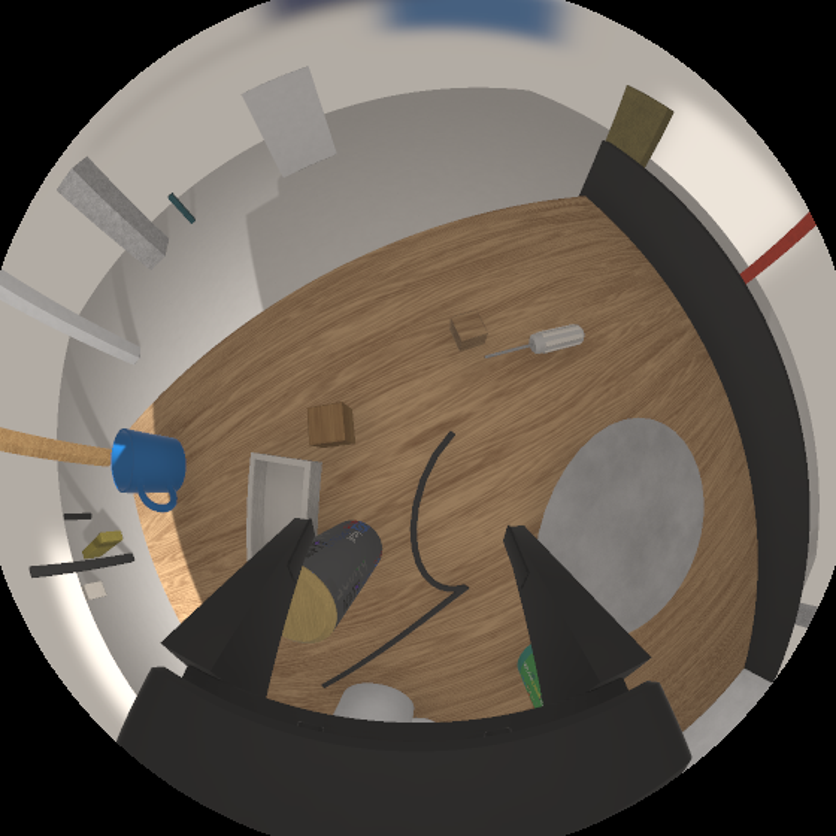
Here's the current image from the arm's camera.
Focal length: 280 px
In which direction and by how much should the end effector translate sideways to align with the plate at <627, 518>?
8.9 in right

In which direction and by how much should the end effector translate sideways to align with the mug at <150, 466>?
11.9 in left

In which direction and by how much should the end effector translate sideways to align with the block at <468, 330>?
2.0 in right

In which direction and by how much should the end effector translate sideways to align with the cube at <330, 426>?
2.8 in left

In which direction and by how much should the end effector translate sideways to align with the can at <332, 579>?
1.6 in left

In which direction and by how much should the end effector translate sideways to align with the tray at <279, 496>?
5.4 in left

